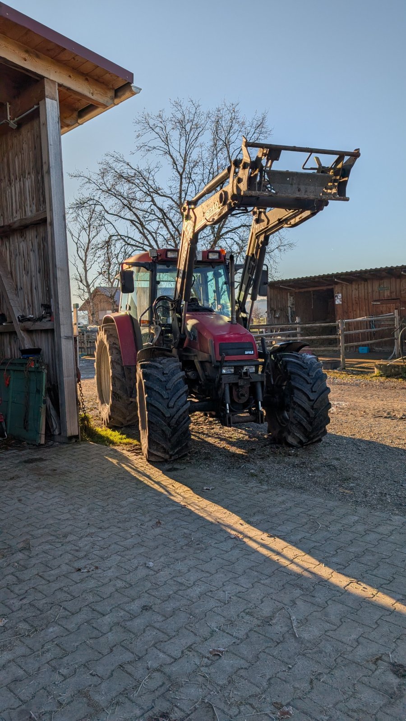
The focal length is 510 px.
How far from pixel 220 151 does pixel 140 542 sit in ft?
78.3

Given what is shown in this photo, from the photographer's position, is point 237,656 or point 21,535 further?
point 21,535

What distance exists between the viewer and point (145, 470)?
5578 millimetres

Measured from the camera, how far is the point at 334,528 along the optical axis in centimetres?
391

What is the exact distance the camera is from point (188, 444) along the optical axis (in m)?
5.49

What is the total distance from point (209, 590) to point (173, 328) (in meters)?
3.77

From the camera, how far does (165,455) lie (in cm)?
543

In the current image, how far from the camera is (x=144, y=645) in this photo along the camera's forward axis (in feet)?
8.38

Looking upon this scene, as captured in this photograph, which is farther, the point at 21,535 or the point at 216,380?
the point at 216,380

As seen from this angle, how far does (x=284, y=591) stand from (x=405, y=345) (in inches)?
551

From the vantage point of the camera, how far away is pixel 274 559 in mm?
3422

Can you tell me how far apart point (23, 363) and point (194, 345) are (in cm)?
264

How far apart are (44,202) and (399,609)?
6.45m

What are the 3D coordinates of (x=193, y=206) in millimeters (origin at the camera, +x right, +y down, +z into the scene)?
(-109, -1814, 5984)

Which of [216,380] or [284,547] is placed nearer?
[284,547]

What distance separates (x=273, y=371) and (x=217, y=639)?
155 inches

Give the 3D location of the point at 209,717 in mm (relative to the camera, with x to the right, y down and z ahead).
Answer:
(27, 1455, 2074)

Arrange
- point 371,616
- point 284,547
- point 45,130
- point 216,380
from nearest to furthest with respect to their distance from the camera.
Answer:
1. point 371,616
2. point 284,547
3. point 216,380
4. point 45,130

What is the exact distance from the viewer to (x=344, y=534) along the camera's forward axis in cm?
379

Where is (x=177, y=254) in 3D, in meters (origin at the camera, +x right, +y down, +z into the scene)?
(-0.34, -1.40, 6.76)

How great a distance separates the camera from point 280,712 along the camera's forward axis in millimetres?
2088

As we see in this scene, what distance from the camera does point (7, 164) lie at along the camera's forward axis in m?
7.86

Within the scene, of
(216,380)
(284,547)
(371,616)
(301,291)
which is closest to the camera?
(371,616)
